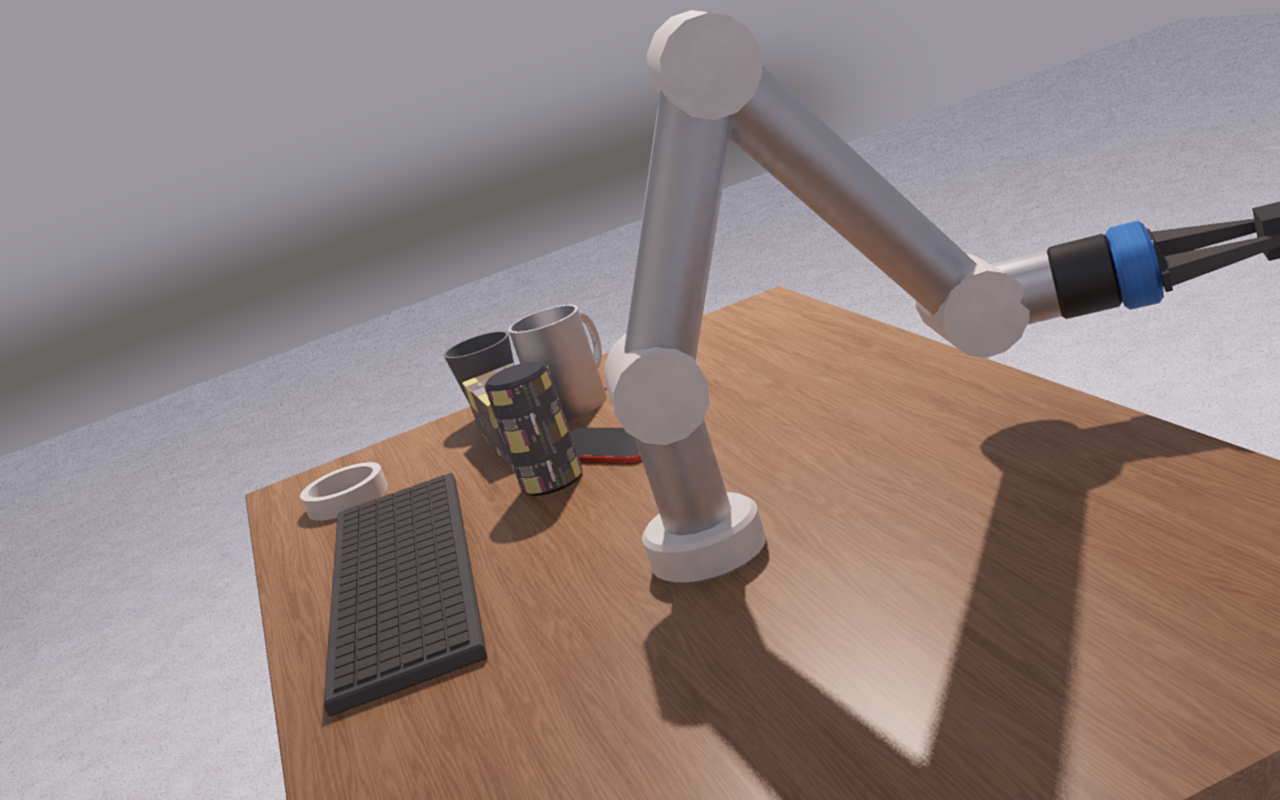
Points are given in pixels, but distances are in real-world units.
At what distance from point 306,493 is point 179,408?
419.8 cm

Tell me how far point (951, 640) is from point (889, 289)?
326.4cm

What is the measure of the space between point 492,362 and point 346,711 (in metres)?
0.628

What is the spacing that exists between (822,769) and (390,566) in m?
0.575

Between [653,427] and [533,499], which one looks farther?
[533,499]

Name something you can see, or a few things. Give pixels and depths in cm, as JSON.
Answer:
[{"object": "keyboard", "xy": [400, 595], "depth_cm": 120.4}]

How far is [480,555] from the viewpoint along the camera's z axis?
127.9cm

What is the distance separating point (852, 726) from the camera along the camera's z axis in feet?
2.776

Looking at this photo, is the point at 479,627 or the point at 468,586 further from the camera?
the point at 468,586

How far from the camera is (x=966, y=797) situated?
29.60 inches

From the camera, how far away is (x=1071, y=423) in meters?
1.160

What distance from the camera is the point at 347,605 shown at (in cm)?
121.9

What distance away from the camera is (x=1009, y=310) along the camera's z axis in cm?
114.2

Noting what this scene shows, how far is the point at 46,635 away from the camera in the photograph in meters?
3.490

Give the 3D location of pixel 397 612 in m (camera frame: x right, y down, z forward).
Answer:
(-0.206, 0.181, 1.172)

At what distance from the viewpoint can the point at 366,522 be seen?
4.614 ft

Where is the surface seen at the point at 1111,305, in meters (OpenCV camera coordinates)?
(0.388, -0.078, 1.133)

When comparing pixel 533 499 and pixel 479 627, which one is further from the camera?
pixel 533 499
